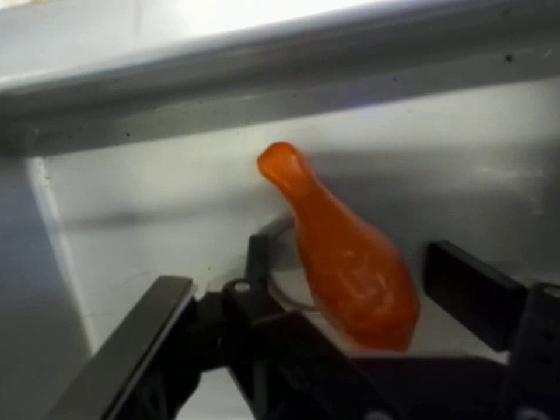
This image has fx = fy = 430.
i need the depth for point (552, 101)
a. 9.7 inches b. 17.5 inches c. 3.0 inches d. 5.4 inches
d.
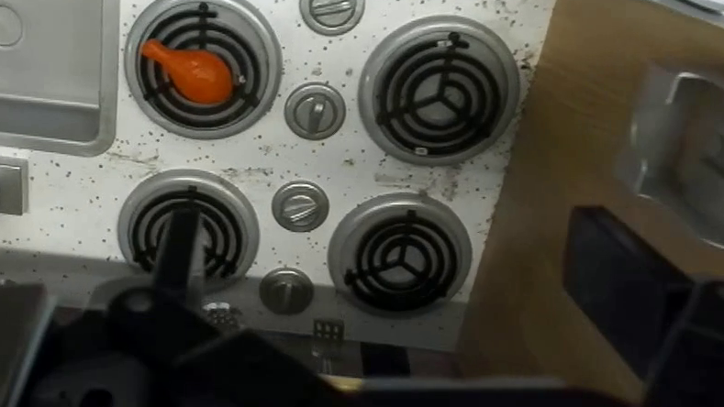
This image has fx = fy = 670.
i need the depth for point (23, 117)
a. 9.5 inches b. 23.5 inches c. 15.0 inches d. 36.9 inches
b.
